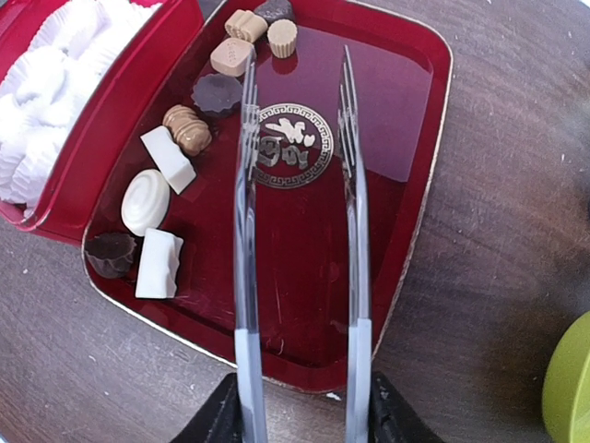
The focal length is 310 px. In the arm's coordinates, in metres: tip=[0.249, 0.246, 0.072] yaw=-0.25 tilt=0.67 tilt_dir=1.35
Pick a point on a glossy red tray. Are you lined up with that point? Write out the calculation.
Glossy red tray: at (402, 60)
Spot straight below the gripper: (307, 355)
Gap right in the image: about 0.070 m
Gap up in the image: about 0.186 m
Image right, in the arm's axes = (cos(yaw), sin(yaw)) = (cos(-0.25), sin(-0.25)) = (0.969, -0.247)
Image up, in the arm's axes = (-sin(yaw), cos(yaw)) = (0.247, 0.969)
Move = gap right * image right + gap up * image up = 0.070 * (0.969, -0.247) + 0.186 * (0.247, 0.969) = (0.114, 0.163) m
Target = tip + move = (0.249, 0.246) + (0.114, 0.163) = (0.363, 0.409) m
Length of the move = sqrt(0.114^2 + 0.163^2) = 0.199 m
Lined up (within 0.02 m)? 0.199 >= 0.02, so no
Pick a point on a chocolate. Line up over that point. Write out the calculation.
Chocolate: at (216, 96)
Spot straight below the gripper: (307, 355)
Gap right in the image: about -0.049 m
Gap up in the image: about 0.140 m
Image right, in the arm's axes = (cos(yaw), sin(yaw)) = (cos(-0.25), sin(-0.25)) = (0.969, -0.247)
Image up, in the arm's axes = (-sin(yaw), cos(yaw)) = (0.247, 0.969)
Move = gap right * image right + gap up * image up = -0.049 * (0.969, -0.247) + 0.140 * (0.247, 0.969) = (-0.013, 0.148) m
Target = tip + move = (0.249, 0.246) + (-0.013, 0.148) = (0.236, 0.394) m
Length of the move = sqrt((-0.013)^2 + 0.148^2) = 0.149 m
Lined up already (within 0.02 m)? 0.149 >= 0.02, so no
